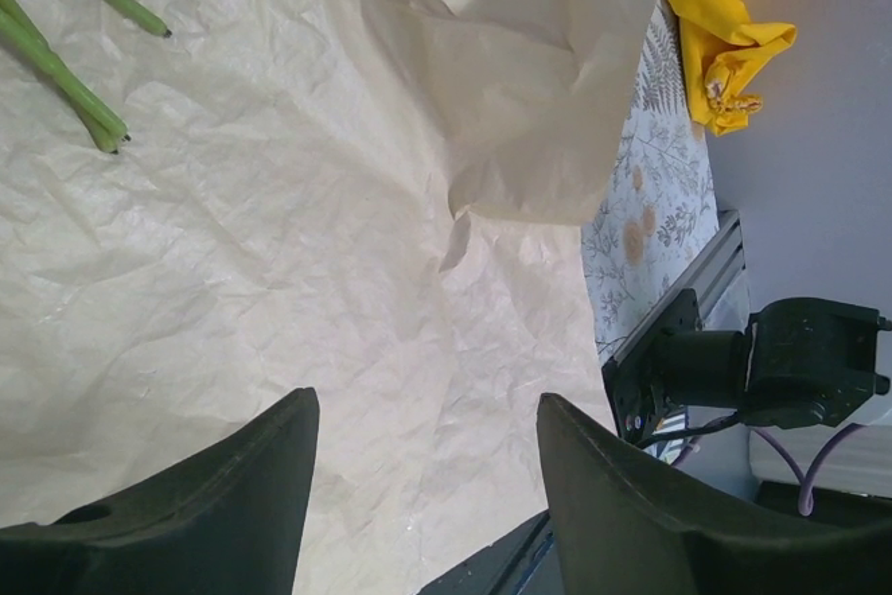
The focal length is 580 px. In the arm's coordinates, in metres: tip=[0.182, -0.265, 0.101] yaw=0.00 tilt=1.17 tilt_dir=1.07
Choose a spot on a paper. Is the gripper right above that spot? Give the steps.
Paper: at (113, 296)
Spot straight below the gripper: (241, 391)
Gap right in the picture ≈ -0.045 m
Gap up in the picture ≈ 0.030 m
Picture right, in the arm's axes = (cos(yaw), sin(yaw)) = (cos(0.00), sin(0.00)) = (1.000, 0.000)
Picture up, in the arm's axes = (-sin(yaw), cos(yaw)) = (0.000, 1.000)
Move = gap right * picture right + gap up * picture up = -0.045 * (1.000, 0.000) + 0.030 * (0.000, 1.000) = (-0.045, 0.030) m
New position = tip + move = (0.182, -0.265) + (-0.045, 0.030) = (0.137, -0.235) m
Distance to move = sqrt((-0.045)^2 + 0.030^2) = 0.054 m
Lined up (within 0.02 m)? 0.054 >= 0.02, so no
